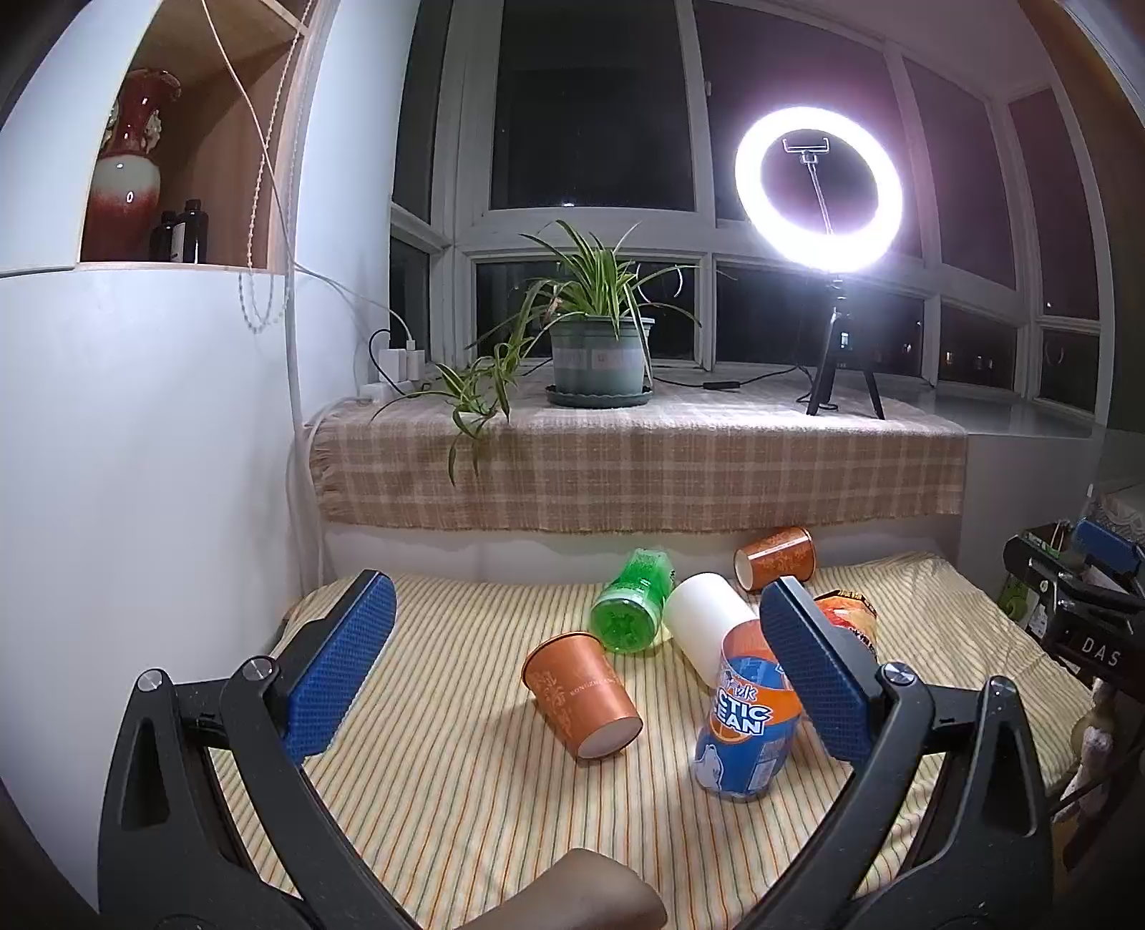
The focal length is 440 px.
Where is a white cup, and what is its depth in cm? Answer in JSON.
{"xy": [708, 624], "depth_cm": 34.1}
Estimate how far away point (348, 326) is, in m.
0.60
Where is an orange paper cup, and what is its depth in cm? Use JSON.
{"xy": [581, 693], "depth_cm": 27.5}
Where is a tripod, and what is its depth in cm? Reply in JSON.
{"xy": [819, 190], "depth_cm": 48.7}
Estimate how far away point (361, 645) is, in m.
0.09
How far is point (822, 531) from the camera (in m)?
0.51
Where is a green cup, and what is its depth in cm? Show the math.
Position in the image: (633, 602)
Opposite edges: (605, 586), (662, 614)
Size in pixels = √((662 − 605)² + (614 − 586)²) = 64 px
Physical size ≈ 5.9 cm
Distance from the camera = focal length × physical size / size in pixels = 440 × 5.9 / 64 = 40.6 cm
